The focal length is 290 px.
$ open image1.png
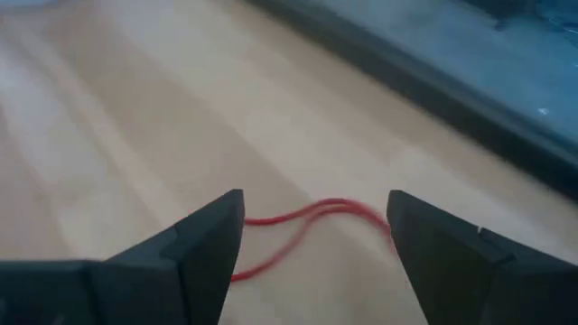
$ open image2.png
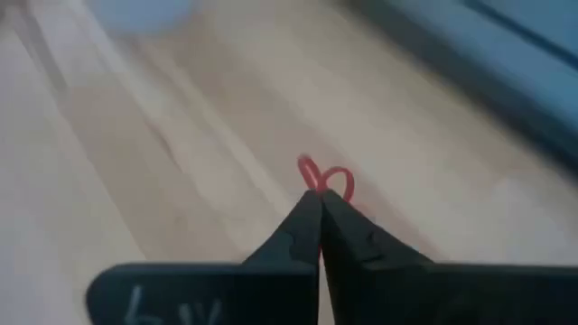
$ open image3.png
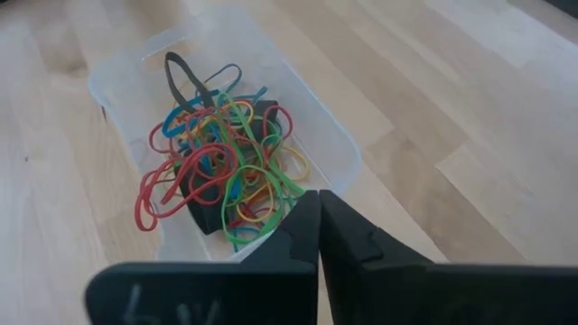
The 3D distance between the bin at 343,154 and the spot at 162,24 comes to 0.293 m.
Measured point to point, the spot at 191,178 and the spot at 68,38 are 0.316 m apart.
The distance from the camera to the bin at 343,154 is 0.271 m.
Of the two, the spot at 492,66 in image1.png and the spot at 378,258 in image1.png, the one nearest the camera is the spot at 378,258 in image1.png.
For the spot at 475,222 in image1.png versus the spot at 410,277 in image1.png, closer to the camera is the spot at 410,277 in image1.png.
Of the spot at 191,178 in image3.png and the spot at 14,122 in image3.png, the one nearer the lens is the spot at 191,178 in image3.png.
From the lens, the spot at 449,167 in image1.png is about 0.162 m away.
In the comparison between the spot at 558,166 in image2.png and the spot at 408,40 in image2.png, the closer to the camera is the spot at 558,166 in image2.png.
